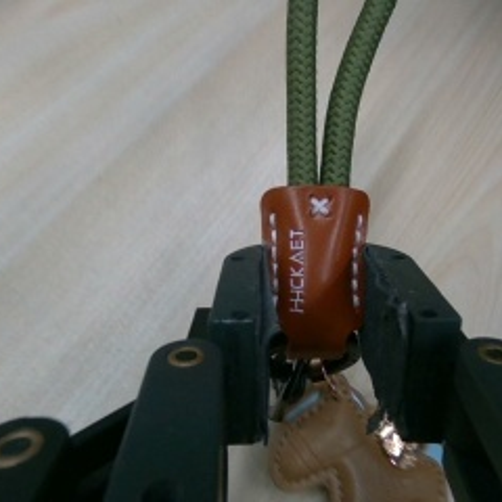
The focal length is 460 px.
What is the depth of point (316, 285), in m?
0.10
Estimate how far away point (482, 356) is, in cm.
6.9
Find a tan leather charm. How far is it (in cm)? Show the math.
Location: (312, 214)
Edge pixels: (315, 187), (315, 356)
Apparent size = 356 − 187 = 169 px
Actual size ≈ 3.6 cm
Distance = focal length × actual size ÷ apparent size = 460 × 3.6 ÷ 169 = 9.8 cm
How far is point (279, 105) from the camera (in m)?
0.18
